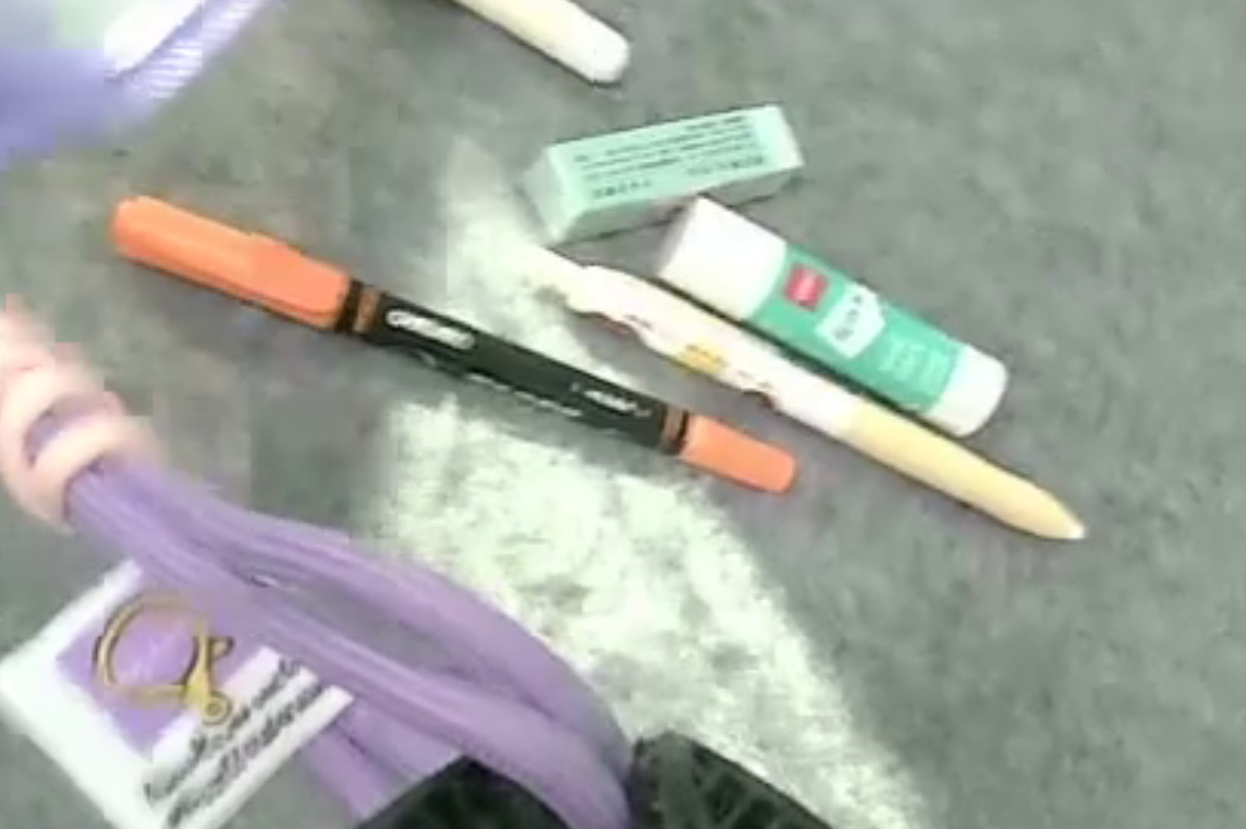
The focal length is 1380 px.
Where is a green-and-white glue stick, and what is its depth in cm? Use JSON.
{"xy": [742, 270], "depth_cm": 29.3}
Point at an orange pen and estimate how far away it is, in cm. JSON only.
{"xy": [258, 270], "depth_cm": 25.3}
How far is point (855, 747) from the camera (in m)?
0.296
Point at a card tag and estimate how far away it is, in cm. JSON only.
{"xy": [172, 720], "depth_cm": 24.0}
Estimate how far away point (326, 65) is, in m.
0.281
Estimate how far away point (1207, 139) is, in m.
0.394
